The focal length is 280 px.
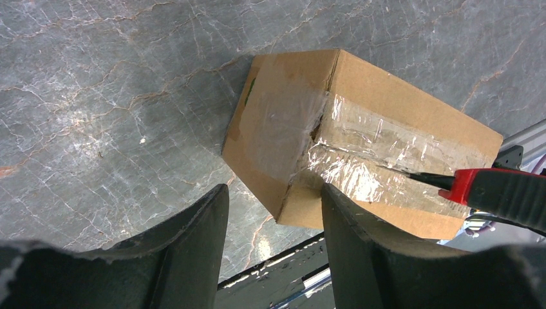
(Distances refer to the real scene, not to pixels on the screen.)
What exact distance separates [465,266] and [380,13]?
304 mm

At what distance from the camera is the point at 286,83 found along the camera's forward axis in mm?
168

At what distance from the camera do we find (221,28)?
8.64 inches

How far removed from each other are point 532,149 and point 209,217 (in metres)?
0.64

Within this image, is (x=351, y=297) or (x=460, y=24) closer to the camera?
(x=351, y=297)

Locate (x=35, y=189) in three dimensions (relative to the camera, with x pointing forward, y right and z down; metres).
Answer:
(0.192, -0.168, 0.024)

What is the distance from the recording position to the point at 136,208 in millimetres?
225

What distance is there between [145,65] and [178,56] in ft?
0.08

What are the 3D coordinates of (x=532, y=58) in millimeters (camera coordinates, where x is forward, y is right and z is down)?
(437, 404, -154)

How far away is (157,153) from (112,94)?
53mm

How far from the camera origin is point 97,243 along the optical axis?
0.22m

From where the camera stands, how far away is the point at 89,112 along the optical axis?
0.20m

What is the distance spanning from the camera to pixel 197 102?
0.23 m

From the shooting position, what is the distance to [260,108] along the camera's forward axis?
19.3 centimetres

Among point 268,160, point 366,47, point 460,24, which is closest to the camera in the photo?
point 268,160

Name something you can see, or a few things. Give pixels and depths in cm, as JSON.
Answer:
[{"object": "tape", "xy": [360, 174], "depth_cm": 15.9}]

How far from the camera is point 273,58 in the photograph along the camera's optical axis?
19.7 centimetres

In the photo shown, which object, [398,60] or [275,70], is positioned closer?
[275,70]
